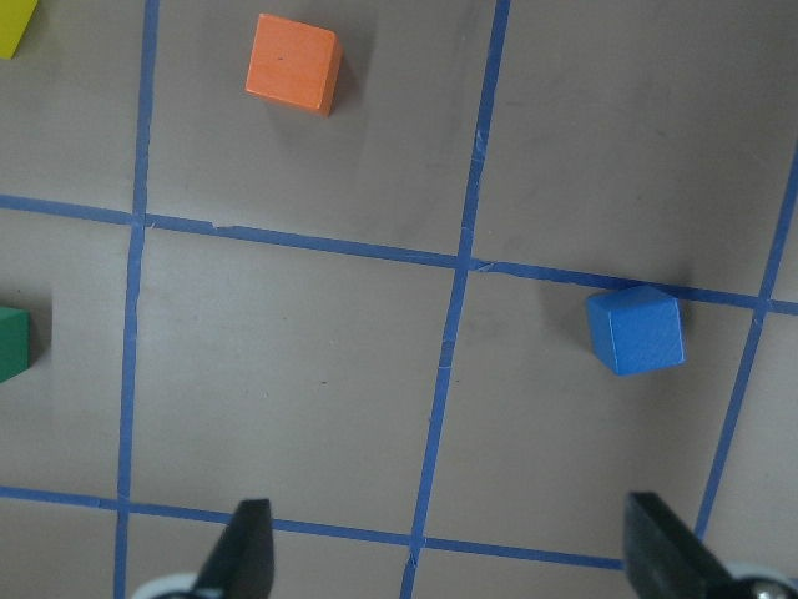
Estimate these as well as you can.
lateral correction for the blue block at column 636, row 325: right
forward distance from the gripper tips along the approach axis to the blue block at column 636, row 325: 24.5 centimetres
